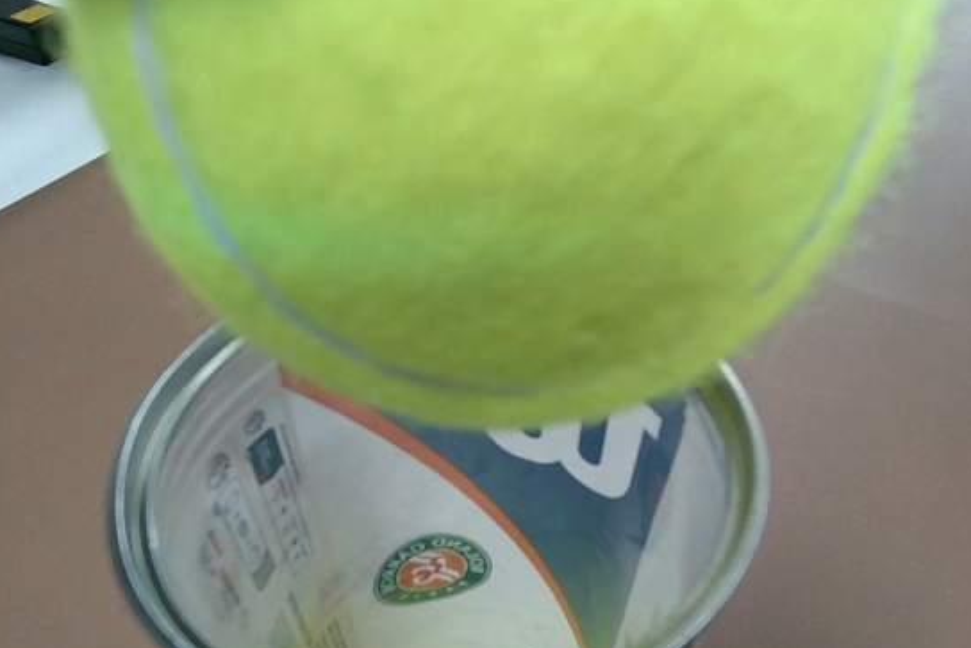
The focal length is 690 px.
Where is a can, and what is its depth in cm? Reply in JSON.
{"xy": [443, 622], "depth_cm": 19.9}
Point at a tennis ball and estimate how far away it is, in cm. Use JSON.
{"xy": [482, 206], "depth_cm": 7.3}
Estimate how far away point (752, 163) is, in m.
0.075
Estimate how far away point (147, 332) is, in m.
0.371
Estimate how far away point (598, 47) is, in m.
0.067
